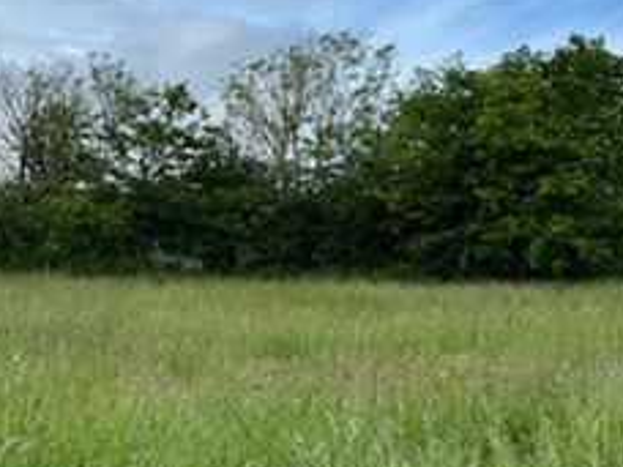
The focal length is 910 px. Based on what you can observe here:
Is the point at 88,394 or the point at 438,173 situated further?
the point at 438,173

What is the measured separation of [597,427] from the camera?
4.37 m

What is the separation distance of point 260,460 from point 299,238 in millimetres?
25842

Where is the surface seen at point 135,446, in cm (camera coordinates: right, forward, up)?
(-68, 344, -82)

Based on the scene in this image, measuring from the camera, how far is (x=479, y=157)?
2905 centimetres

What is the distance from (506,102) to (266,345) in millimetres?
22224

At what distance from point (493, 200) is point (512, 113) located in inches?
106

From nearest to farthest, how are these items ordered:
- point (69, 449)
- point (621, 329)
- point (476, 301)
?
point (69, 449), point (621, 329), point (476, 301)

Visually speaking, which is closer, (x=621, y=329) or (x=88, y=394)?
(x=88, y=394)

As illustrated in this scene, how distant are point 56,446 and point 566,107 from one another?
28.5 metres

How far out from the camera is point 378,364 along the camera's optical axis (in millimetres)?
7150

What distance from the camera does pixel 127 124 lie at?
29075 millimetres

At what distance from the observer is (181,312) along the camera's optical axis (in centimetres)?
1156

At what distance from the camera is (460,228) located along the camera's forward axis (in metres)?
29.0

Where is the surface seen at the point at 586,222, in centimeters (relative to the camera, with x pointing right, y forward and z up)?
(735, 2823, 33)

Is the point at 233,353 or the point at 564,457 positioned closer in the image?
the point at 564,457

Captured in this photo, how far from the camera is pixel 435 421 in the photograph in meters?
4.58

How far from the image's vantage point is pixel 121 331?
8989 millimetres

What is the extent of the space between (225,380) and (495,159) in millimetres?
23616

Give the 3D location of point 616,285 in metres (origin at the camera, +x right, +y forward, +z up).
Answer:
(5.64, 19.66, -0.99)

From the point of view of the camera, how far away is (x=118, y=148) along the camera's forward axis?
28818mm

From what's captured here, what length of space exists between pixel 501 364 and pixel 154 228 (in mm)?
21924

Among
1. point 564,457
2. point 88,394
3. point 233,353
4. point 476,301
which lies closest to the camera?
point 564,457
